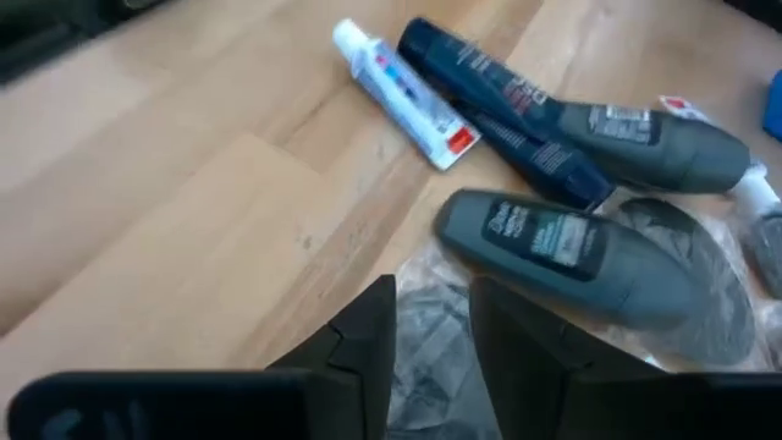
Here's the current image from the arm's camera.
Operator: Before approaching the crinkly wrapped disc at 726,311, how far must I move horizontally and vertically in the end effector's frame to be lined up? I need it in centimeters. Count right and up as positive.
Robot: [16.5, -6.1]
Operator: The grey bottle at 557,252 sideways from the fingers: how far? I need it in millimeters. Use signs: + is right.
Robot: 57
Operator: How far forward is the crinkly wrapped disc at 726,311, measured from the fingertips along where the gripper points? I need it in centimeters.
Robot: 8.5
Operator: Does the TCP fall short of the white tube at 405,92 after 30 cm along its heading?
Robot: No
